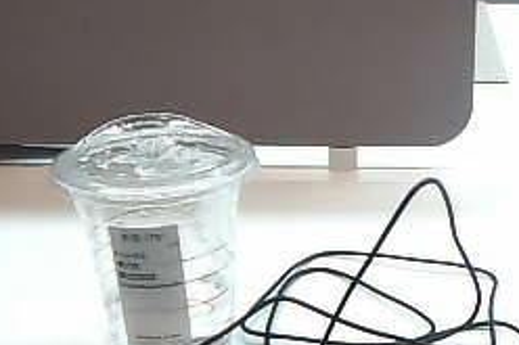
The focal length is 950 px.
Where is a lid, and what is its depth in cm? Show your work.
Position in the image: (143, 153)
Opposite edges: (59, 155), (252, 155)
Apparent span = 252 - 59 = 193 px
Real span ≈ 9.3 cm
Depth = focal length * real span / apparent span = 950 * 9.3 / 193 = 45.8 cm
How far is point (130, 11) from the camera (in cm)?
70.8
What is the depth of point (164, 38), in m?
0.716
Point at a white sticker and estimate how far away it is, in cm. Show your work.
Position in the image: (149, 258)
Opposite edges: (118, 286), (183, 278)
Apparent span = sqrt((183 - 118)^2 + (286 - 278)^2) = 65 px
Real span ≈ 3.1 cm
Depth = focal length * real span / apparent span = 950 * 3.1 / 65 = 45.3 cm
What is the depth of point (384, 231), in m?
0.644
